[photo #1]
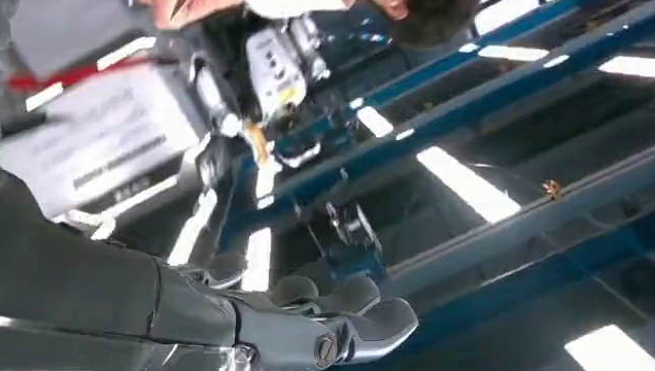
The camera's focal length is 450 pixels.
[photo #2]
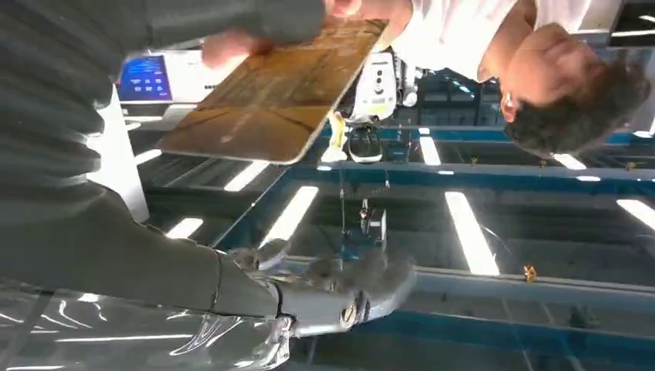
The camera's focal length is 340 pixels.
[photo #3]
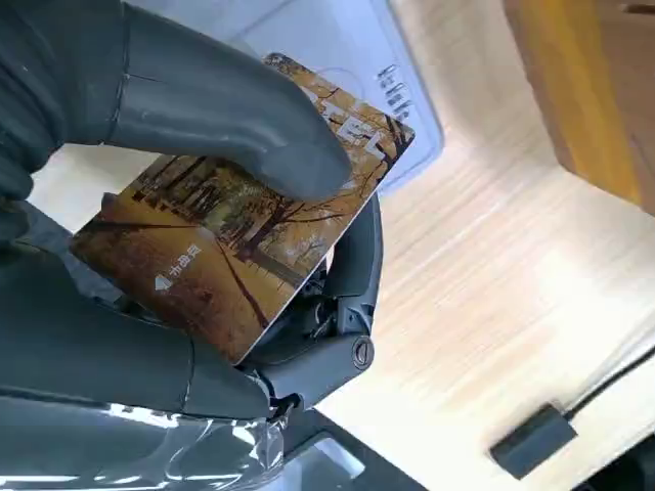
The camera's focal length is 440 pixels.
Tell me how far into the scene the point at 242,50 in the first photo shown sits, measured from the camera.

Its depth is about 1.98 m.

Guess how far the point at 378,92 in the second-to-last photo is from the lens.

I'd say 1.93 m.

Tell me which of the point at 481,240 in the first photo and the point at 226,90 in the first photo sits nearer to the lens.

The point at 226,90 in the first photo is the nearer one.

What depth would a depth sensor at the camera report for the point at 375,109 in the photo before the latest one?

It's 1.94 m away.

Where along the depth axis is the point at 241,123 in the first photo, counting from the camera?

I'd say 2.00 m.

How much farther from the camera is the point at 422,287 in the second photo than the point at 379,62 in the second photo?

Close to 0.35 m.

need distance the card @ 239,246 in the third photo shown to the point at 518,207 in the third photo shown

0.22 m or so.

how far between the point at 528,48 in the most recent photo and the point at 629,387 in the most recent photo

Approximately 0.39 m.

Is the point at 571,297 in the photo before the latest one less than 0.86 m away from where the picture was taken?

No

